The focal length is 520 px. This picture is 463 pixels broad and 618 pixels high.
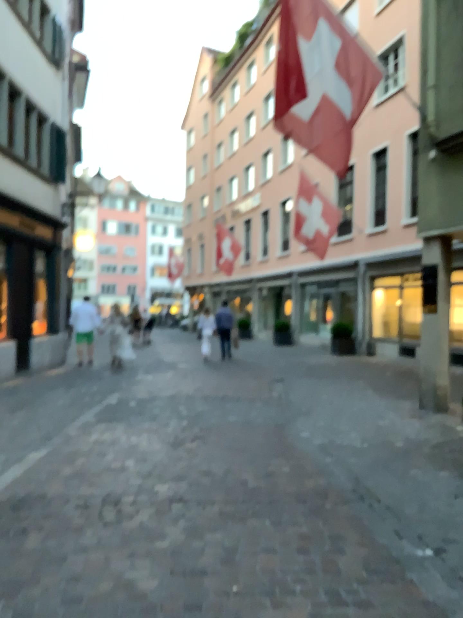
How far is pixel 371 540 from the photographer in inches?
122

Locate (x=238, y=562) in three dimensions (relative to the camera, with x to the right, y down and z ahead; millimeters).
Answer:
(43, 1357, 2729)

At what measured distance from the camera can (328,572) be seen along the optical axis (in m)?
2.69

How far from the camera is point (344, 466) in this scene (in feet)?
14.9

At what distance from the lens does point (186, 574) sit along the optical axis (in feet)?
8.49

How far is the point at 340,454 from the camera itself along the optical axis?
4.88m

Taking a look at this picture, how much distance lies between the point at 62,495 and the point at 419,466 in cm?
298

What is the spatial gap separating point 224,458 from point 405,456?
1.69 m

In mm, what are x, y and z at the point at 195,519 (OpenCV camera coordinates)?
(-221, 1358, 3279)

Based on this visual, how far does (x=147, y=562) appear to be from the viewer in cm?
271

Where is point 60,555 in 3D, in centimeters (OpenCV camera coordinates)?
(-91, 135, 279)

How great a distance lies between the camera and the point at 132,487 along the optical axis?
382cm

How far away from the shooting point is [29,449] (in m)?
4.73

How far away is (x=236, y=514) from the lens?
3.38 m
